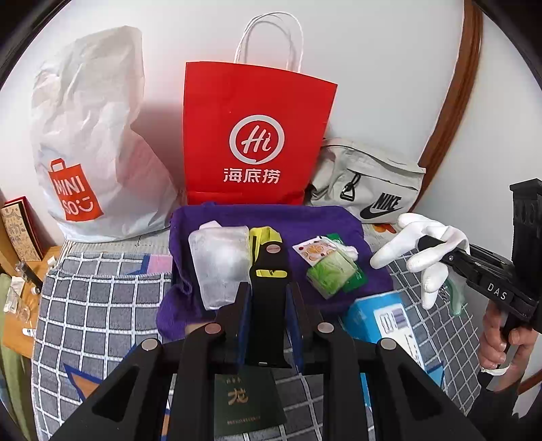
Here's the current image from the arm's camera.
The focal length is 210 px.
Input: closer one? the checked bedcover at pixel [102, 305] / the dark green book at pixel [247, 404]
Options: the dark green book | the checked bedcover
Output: the dark green book
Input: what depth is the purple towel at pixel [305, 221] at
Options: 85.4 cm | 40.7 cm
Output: 40.7 cm
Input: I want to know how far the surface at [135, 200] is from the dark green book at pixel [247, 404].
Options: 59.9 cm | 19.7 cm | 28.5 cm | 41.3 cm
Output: 28.5 cm
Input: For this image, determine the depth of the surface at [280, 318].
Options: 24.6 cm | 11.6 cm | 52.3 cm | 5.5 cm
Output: 11.6 cm
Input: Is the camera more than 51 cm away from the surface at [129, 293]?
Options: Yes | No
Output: No
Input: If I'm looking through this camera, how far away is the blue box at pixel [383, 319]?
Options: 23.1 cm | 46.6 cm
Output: 23.1 cm
